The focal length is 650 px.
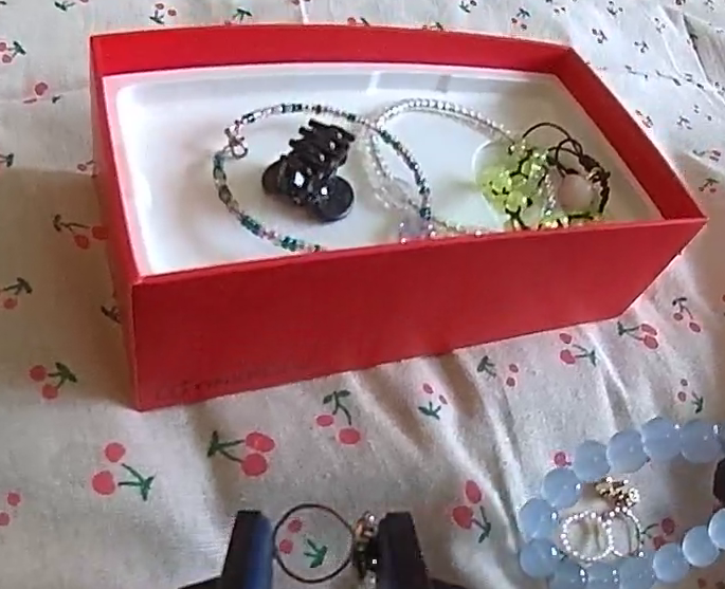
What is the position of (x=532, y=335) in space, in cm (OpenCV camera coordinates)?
(5.7, 1.3, 21.4)

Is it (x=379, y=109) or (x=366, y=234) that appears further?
(x=379, y=109)

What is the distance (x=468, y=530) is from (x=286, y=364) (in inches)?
2.64

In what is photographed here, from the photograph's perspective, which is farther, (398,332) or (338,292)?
(398,332)

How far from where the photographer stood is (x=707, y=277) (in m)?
0.26

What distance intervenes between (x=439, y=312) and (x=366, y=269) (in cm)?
3.8

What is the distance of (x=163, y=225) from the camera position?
0.15 metres

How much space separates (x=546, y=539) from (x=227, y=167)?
135mm

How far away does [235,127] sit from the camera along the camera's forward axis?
0.18 m

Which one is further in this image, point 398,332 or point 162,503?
point 398,332

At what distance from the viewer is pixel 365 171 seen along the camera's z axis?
0.18 metres

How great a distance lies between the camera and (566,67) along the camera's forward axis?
236 mm

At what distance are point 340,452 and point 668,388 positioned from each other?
12.6 cm

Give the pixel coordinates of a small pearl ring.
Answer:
[591,536]

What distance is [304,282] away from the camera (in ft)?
0.47

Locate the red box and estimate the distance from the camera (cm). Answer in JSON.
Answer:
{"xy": [410, 318], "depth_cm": 17.3}

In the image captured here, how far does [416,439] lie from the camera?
17.9 centimetres

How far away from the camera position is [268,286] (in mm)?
138

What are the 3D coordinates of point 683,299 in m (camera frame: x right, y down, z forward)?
(0.131, -0.001, 0.244)
